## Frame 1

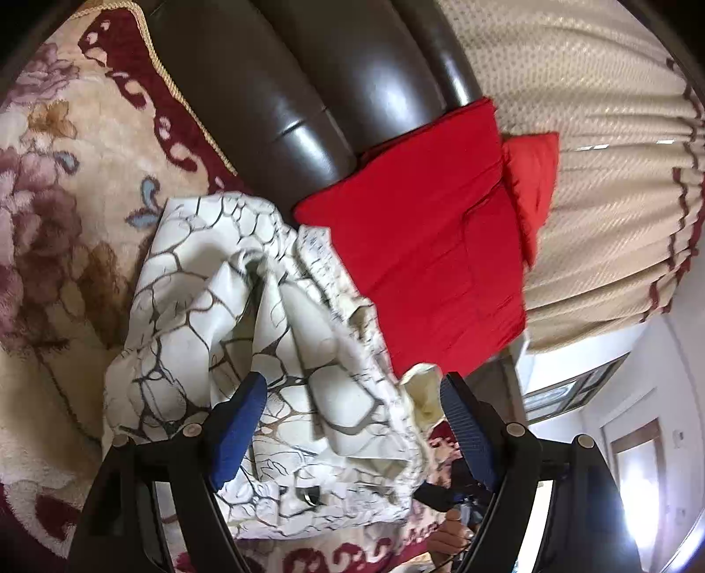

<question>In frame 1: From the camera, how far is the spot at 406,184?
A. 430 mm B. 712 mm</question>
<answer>A</answer>
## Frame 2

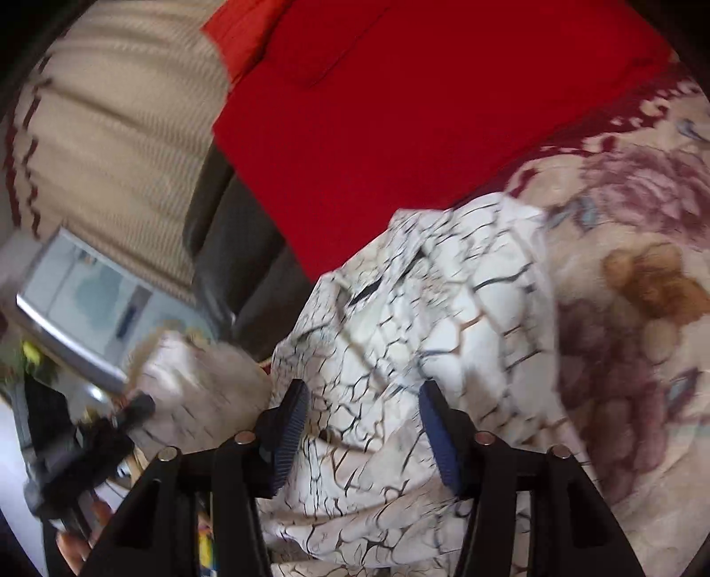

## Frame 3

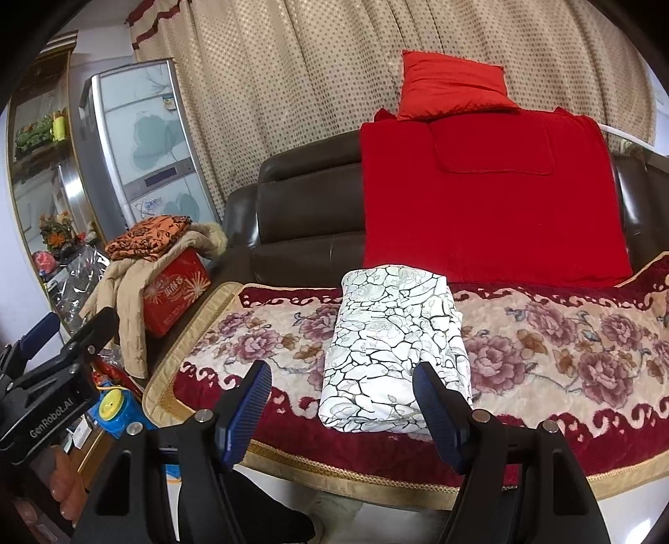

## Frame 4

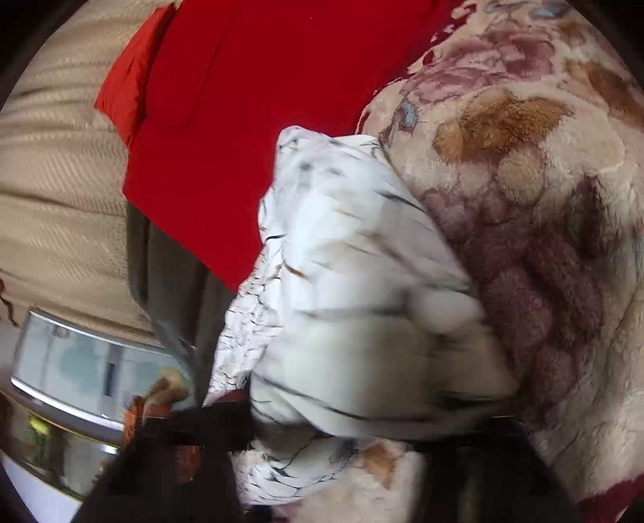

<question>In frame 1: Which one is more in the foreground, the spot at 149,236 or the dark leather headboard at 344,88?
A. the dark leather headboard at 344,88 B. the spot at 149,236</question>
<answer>B</answer>
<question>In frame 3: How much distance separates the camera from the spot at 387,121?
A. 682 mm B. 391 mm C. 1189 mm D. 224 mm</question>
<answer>A</answer>
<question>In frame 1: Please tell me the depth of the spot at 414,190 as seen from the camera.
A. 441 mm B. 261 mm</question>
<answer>A</answer>
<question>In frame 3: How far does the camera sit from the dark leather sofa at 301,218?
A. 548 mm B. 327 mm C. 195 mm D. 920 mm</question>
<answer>D</answer>
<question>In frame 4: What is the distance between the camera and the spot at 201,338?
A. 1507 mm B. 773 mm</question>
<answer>B</answer>
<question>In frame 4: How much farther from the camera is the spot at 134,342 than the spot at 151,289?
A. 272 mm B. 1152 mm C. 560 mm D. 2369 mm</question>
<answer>A</answer>
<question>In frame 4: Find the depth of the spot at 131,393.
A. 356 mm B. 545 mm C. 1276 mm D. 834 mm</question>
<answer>D</answer>
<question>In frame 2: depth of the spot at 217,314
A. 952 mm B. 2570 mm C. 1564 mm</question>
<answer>A</answer>
